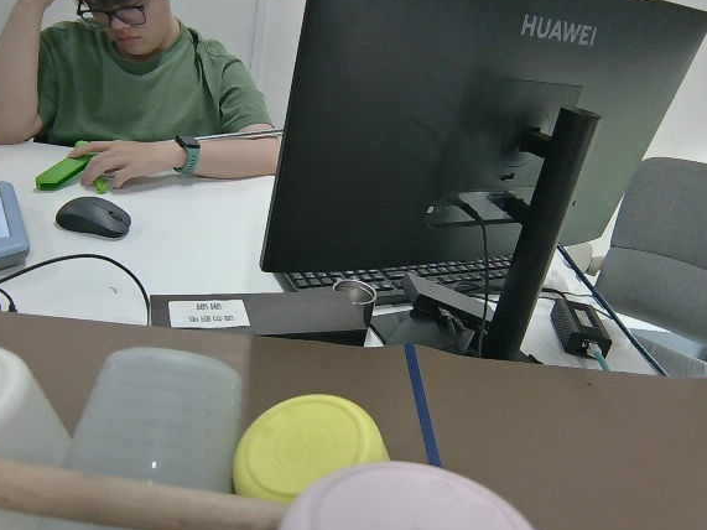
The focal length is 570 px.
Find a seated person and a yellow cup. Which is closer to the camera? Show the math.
Seated person: pixel (130, 77), depth ≈ 118.2 cm
Yellow cup: pixel (308, 445), depth ≈ 21.4 cm
Depths: 21.4 < 118.2
Answer: yellow cup
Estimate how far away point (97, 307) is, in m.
0.694
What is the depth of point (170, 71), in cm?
121.5
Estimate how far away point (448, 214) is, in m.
0.627
